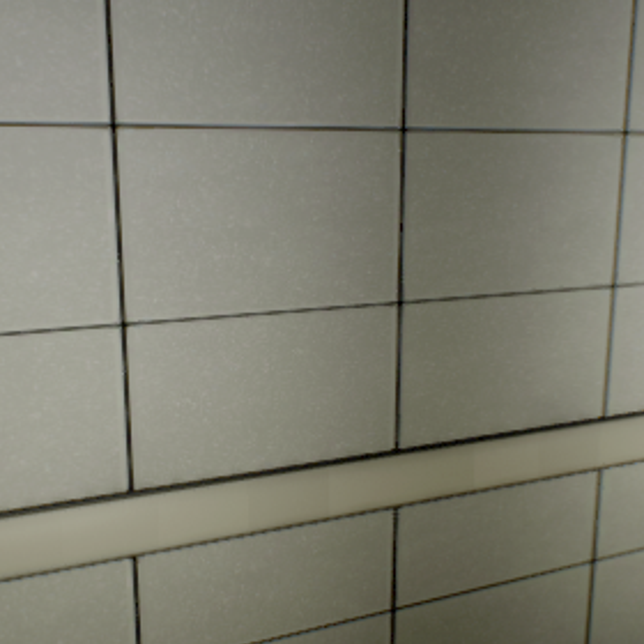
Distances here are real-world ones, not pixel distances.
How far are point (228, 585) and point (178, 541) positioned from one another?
25cm

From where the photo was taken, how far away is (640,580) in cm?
284

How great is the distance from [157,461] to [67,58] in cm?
103

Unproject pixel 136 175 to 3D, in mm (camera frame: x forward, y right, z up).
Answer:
(1787, -465, 360)

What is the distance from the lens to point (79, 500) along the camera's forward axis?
5.87 feet

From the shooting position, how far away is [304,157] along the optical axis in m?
1.99

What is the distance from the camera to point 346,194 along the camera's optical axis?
2.06 meters

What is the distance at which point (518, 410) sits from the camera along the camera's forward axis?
2456mm

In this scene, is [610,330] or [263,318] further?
[610,330]

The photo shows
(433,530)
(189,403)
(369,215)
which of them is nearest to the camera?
(189,403)

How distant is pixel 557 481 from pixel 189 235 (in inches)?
60.4

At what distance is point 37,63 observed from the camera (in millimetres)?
1647

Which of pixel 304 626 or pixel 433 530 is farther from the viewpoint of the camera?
pixel 433 530

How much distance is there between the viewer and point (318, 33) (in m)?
1.95

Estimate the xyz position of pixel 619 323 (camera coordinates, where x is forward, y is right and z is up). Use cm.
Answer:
(260, 98, -1)

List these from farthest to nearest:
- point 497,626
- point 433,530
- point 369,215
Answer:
point 497,626 → point 433,530 → point 369,215

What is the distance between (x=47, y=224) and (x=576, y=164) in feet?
5.31

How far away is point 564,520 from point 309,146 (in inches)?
61.9

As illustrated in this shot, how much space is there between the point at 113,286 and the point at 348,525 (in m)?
1.02

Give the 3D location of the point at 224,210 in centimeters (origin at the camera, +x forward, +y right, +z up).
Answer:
(190, -26, 29)

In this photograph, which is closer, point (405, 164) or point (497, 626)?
point (405, 164)

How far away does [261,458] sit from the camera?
6.75 feet

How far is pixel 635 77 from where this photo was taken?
246 cm
